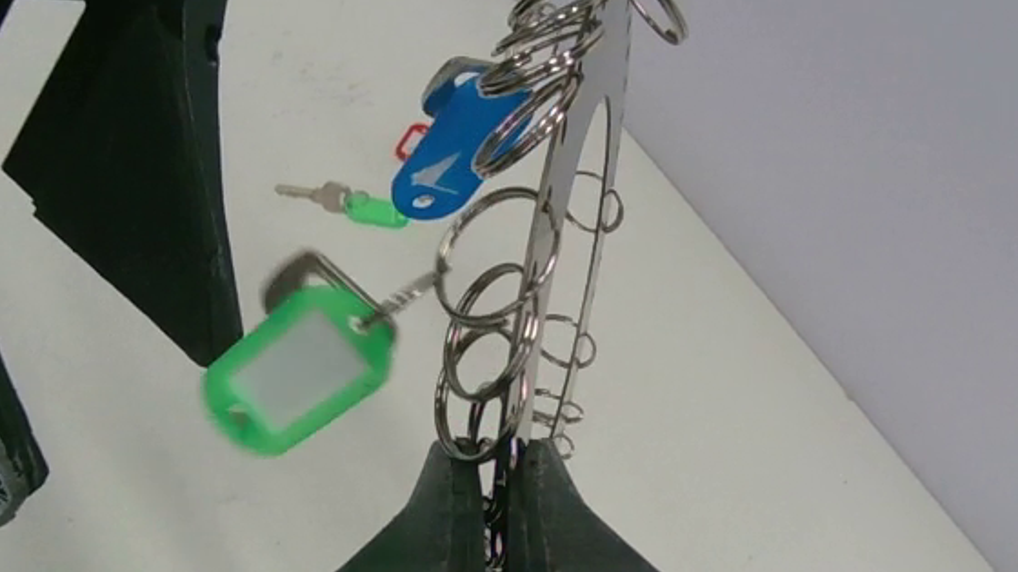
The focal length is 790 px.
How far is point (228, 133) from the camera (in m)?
0.562
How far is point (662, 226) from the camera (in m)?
0.685
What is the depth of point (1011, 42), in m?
0.470
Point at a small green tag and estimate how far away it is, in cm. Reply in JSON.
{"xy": [368, 211], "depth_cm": 57.0}
